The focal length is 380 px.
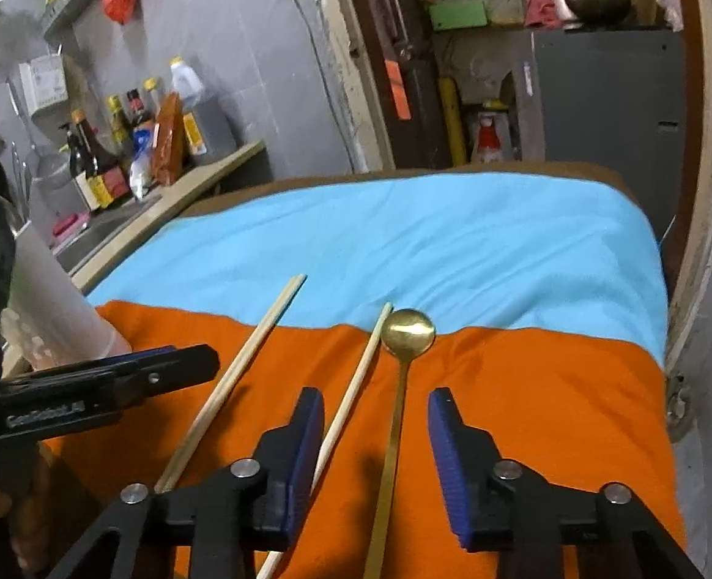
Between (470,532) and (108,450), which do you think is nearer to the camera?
(470,532)

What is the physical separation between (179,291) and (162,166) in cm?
54.8

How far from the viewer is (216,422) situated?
18.4 centimetres

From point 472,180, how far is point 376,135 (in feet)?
1.588

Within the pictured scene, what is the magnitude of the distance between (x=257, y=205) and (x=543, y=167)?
259 mm

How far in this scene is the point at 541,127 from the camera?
88.3 centimetres

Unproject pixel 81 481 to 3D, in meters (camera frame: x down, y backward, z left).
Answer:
(0.115, -0.161, 0.169)

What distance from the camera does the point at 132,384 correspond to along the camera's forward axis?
13.7 centimetres

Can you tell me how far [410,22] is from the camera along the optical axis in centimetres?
115.6

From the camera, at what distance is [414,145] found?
144.0 centimetres

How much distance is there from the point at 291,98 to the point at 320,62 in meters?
0.100

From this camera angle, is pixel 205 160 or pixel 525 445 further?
pixel 205 160

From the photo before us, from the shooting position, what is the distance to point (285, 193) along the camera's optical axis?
350 millimetres

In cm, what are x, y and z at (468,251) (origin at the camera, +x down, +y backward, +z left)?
(-2.4, -22.9, -7.0)

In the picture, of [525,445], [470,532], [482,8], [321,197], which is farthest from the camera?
[482,8]

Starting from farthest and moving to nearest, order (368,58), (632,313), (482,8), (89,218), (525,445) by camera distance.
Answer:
1. (482,8)
2. (89,218)
3. (368,58)
4. (632,313)
5. (525,445)

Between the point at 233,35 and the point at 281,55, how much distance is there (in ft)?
0.409

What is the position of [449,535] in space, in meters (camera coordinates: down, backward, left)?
(0.090, -0.113, -0.033)

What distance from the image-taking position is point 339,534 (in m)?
0.123

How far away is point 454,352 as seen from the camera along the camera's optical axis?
0.601ft

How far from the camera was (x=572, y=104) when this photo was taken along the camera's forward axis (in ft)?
2.530

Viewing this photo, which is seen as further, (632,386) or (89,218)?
(89,218)

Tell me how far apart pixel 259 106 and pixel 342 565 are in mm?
801
